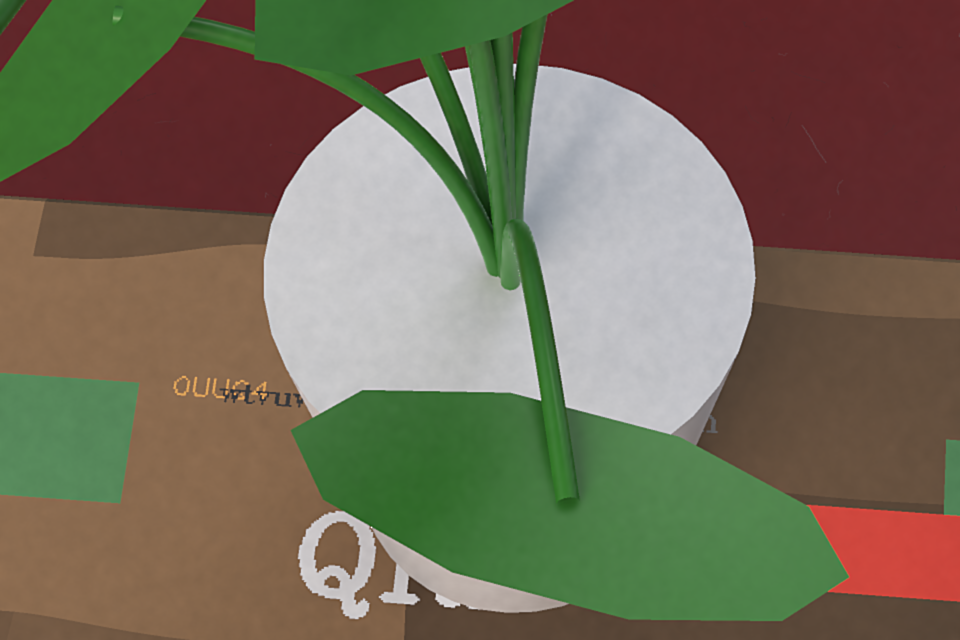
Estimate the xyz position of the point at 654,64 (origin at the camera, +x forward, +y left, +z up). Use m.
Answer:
(1.828, -0.089, 0.130)

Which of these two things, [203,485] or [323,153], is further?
[203,485]

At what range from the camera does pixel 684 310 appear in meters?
0.70

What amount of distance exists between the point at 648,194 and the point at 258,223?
130 millimetres

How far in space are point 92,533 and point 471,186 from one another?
0.469 feet

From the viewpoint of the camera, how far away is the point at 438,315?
0.70 metres

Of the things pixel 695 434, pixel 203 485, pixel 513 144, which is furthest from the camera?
pixel 203 485

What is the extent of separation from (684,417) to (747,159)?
3.679ft

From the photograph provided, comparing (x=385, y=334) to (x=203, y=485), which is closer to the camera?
(x=385, y=334)

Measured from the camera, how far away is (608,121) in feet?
2.36

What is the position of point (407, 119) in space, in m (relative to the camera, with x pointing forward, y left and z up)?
(0.659, 0.013, 0.037)

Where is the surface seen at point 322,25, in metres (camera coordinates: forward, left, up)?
(0.549, 0.024, 0.045)

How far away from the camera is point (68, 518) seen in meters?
0.78

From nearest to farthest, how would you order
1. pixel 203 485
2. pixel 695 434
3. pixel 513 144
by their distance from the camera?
pixel 513 144, pixel 695 434, pixel 203 485

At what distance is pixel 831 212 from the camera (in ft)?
5.85

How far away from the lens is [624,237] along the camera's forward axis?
2.315 ft

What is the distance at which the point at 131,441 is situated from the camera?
78.4 cm

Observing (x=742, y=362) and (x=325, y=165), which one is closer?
(x=325, y=165)

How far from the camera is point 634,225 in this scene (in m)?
0.71

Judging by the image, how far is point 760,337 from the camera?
2.600ft

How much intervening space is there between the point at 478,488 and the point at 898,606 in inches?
7.84

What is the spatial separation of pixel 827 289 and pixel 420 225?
12.7 centimetres

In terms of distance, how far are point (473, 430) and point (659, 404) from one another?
10.1 centimetres
